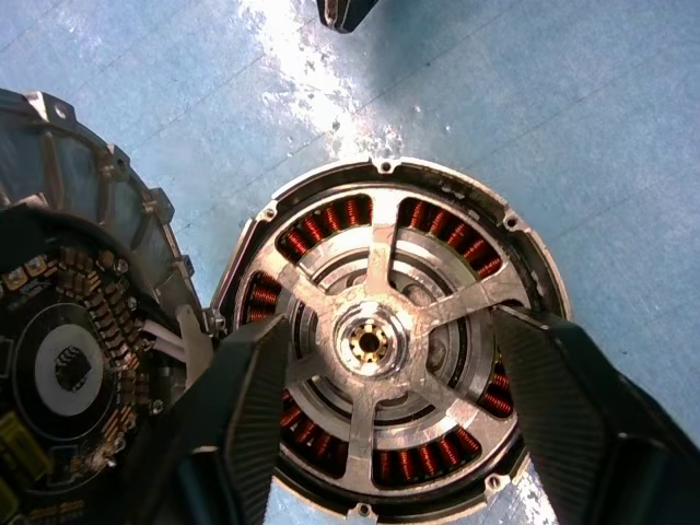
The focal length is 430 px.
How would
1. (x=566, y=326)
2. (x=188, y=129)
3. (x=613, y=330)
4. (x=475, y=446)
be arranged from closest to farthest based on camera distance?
1. (x=566, y=326)
2. (x=475, y=446)
3. (x=613, y=330)
4. (x=188, y=129)

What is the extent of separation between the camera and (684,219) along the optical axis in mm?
150

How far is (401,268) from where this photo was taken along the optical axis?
0.12 meters

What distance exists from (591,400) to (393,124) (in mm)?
129

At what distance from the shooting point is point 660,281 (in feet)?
0.49

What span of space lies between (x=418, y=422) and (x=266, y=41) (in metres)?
0.16

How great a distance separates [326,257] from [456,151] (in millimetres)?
77

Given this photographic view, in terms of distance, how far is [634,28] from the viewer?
15.0 centimetres

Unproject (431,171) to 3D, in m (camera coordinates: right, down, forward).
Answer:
(0.022, -0.026, 0.116)

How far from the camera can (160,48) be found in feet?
0.63

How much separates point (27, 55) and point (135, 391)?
208 mm

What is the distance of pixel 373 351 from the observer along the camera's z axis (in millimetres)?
116

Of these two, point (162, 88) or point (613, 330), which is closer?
point (613, 330)

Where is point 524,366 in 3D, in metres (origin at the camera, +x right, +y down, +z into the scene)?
(0.036, 0.021, 0.088)

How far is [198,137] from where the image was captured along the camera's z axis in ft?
0.61

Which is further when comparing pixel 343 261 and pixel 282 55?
pixel 282 55

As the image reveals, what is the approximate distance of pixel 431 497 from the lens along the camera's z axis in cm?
10.8

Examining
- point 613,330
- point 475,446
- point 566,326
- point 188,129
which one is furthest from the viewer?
point 188,129

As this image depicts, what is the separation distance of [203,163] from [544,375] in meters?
0.16

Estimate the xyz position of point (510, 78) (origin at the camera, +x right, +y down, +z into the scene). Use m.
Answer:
(0.060, -0.071, 0.160)

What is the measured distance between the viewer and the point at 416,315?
11.3 centimetres

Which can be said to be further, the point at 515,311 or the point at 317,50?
the point at 317,50
